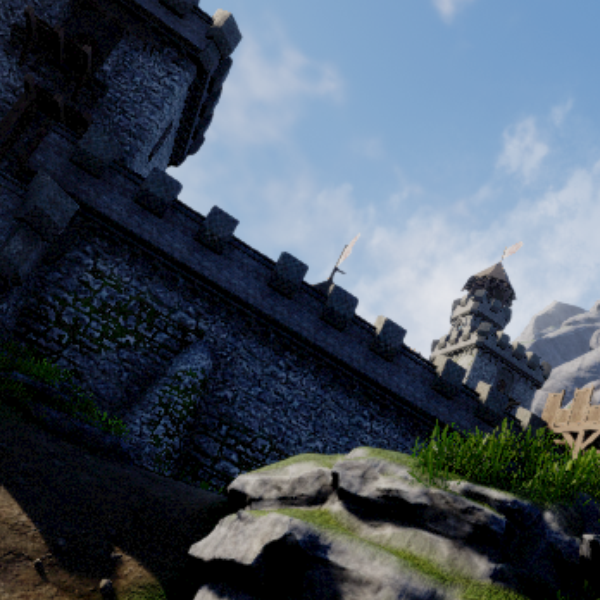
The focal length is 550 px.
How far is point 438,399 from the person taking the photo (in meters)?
28.2

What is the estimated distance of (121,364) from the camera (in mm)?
23603

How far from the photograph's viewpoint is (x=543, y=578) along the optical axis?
6778mm

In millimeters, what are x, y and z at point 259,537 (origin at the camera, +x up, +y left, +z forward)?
(-3474, 587, 7607)

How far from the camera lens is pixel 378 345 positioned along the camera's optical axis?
1078 inches

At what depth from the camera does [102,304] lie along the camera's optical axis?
24.1 metres

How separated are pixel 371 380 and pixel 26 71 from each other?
21820mm

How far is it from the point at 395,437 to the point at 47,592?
788 inches

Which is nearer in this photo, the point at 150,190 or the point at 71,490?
the point at 71,490

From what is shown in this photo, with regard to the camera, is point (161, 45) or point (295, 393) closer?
point (295, 393)

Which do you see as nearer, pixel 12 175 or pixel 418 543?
pixel 418 543

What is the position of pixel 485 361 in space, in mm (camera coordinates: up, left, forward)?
(-7824, -22670, 66686)

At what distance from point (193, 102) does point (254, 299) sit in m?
14.2

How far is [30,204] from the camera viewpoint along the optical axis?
20.7 meters

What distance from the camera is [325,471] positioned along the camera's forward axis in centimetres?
913

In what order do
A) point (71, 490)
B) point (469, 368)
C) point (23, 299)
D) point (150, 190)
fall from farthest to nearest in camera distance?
point (469, 368), point (150, 190), point (23, 299), point (71, 490)

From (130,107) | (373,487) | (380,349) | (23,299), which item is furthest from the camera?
(130,107)

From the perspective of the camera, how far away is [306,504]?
8934 millimetres

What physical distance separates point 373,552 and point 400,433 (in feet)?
69.7

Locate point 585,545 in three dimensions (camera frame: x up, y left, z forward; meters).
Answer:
(-2.94, -3.41, 6.17)

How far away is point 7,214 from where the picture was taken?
67.8 ft

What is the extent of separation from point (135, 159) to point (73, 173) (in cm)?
458

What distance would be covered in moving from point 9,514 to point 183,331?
14190mm
